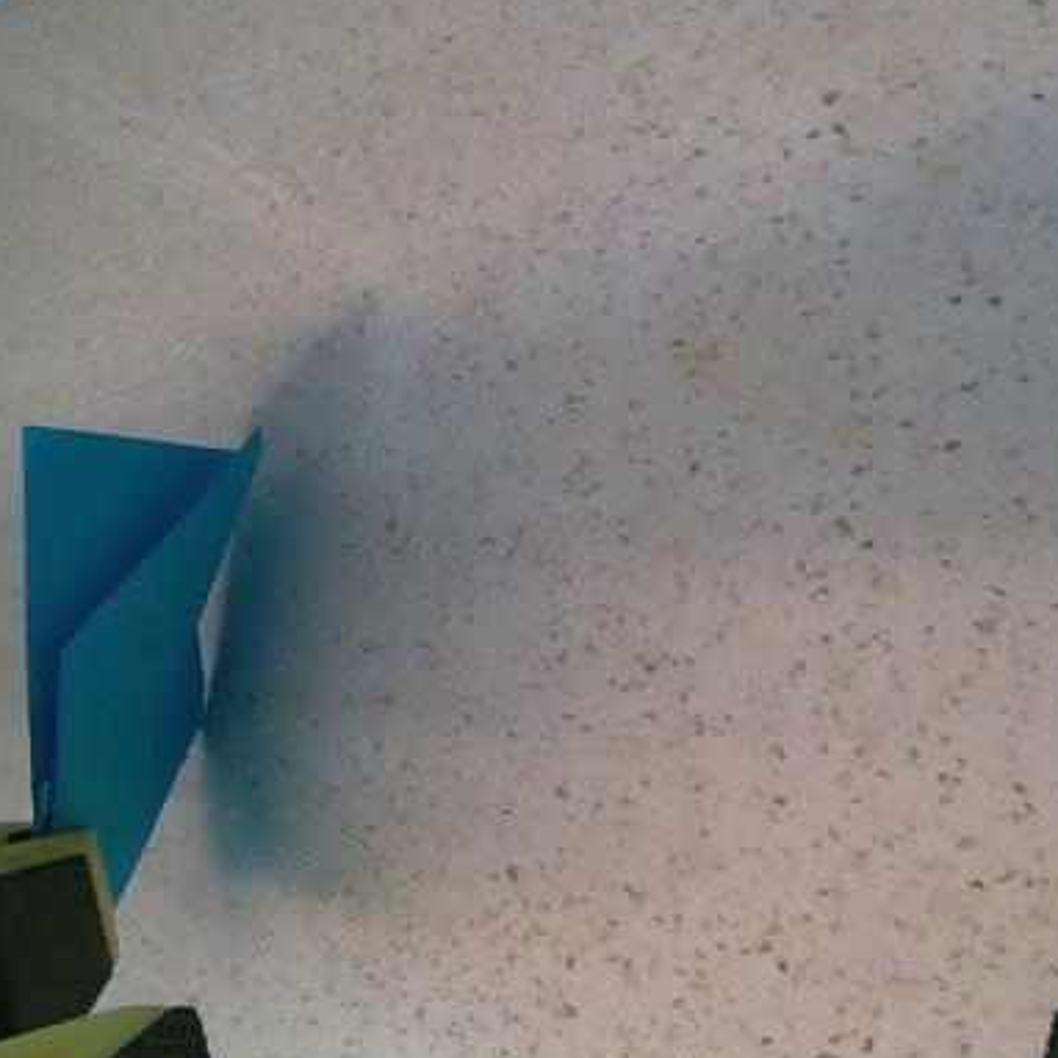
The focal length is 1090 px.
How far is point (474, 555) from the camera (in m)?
0.31
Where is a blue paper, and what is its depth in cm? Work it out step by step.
Position in the image: (128, 522)
Edges: (131, 874), (142, 442)
Size in the image = √((142 - 131)² + (874 - 442)²) = 432 px
Physical size ≈ 13.3 cm
Depth = focal length · physical size / size in the image = 1090 · 13.3 / 432 = 33.6 cm
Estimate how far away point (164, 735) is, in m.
0.35
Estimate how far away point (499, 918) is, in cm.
28.6
